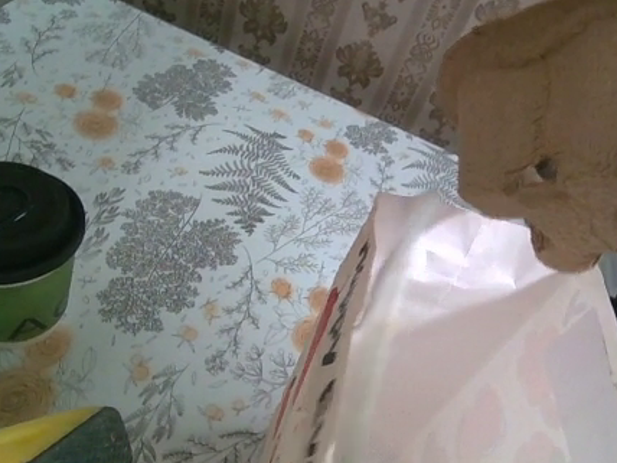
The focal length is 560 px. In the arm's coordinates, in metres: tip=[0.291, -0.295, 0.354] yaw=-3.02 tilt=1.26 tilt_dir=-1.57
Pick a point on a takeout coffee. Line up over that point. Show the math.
Takeout coffee: at (3, 247)
Where the gripper would land: below the picture
Error right in the picture ≈ -0.157 m
Error up in the picture ≈ 0.169 m
Picture right, in the arm's axes = (cos(yaw), sin(yaw)) = (cos(-3.02), sin(-3.02)) = (-0.993, -0.121)
Picture up, in the arm's axes = (-sin(yaw), cos(yaw)) = (0.121, -0.993)
Move = error right · picture right + error up · picture up = -0.157 · (-0.993, -0.121) + 0.169 · (0.121, -0.993) = (0.176, -0.149) m
Target = tip + move = (0.291, -0.295) + (0.176, -0.149) = (0.467, -0.444) m
Distance to move = √(0.176² + (-0.149)²) = 0.231 m
Lined up before moving (within 0.02 m)? 0.231 ≥ 0.02, so no
